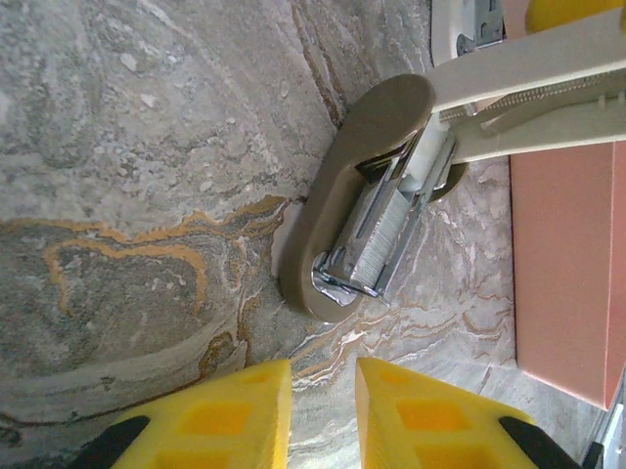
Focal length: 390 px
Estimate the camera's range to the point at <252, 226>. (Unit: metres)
~0.089 metres.
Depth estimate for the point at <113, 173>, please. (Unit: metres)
~0.067 metres.
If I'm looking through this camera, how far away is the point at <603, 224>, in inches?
~6.6 inches.
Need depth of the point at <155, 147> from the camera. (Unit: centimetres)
~7.2 centimetres.
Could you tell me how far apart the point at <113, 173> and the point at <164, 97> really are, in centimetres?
~1.8 centimetres.
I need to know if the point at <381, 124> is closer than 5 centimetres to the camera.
No.
